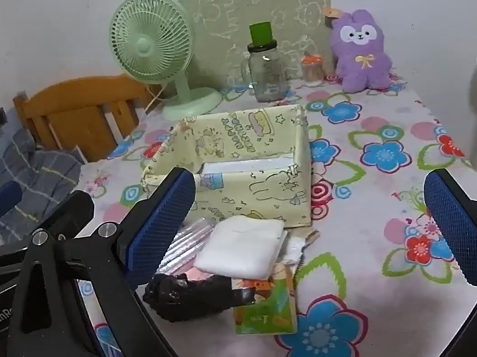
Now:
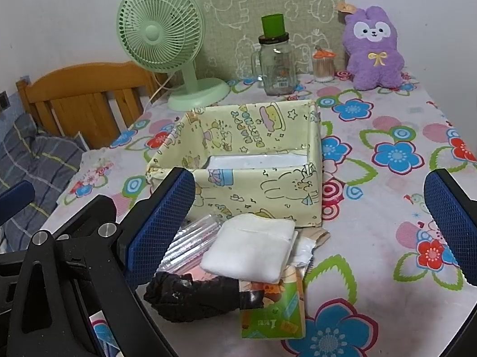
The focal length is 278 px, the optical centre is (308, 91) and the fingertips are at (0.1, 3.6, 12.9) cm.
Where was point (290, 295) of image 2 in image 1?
[280, 291]
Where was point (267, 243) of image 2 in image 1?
[257, 242]
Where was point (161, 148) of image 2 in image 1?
[155, 156]
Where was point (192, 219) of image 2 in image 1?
[187, 222]
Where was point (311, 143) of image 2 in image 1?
[297, 146]
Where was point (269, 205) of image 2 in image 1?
[258, 206]
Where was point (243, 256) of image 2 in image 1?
[235, 255]
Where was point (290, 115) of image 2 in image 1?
[278, 120]
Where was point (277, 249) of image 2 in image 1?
[267, 248]
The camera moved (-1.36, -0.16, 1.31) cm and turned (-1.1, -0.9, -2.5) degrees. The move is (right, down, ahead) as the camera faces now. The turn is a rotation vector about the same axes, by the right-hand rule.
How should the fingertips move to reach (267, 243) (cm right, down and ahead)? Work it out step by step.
In image 1: (257, 242)
Lens distortion: too large to triangulate
Depth ≈ 22.0 cm
Right of the camera ≈ -3.7 cm
Down from the camera ≈ 13.5 cm
Offset = (right, down, depth) - fingertips = (-3.7, 13.5, 22.0) - (0.1, 3.6, 12.9) = (-3.8, 9.9, 9.1) cm
Between the fingers? no
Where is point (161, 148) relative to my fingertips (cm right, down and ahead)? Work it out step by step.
In image 1: (155, 156)
Lens distortion: too large to triangulate
Depth ≈ 30.5 cm
Right of the camera ≈ -18.3 cm
Down from the camera ≈ 7.0 cm
Offset = (right, down, depth) - fingertips = (-18.3, 7.0, 30.5) - (0.1, 3.6, 12.9) = (-18.4, 3.4, 17.6) cm
Between the fingers? no
